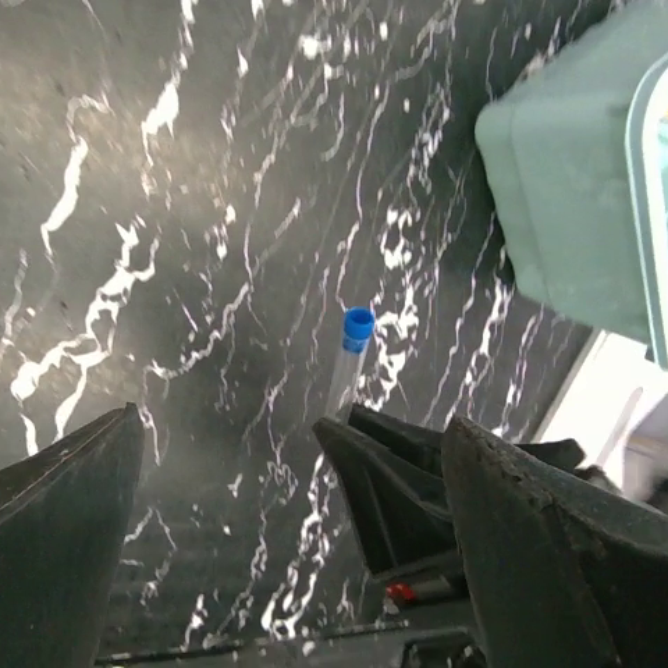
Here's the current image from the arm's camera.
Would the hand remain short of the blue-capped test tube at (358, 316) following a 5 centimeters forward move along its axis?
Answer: Yes.
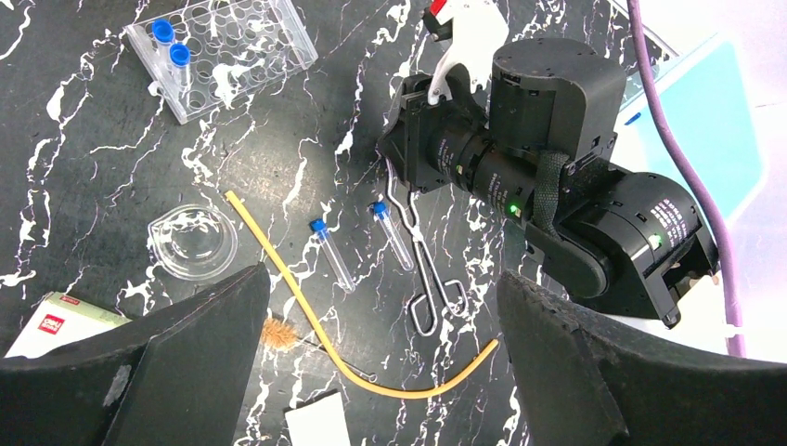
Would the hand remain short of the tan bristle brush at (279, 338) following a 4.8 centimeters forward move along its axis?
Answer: Yes.
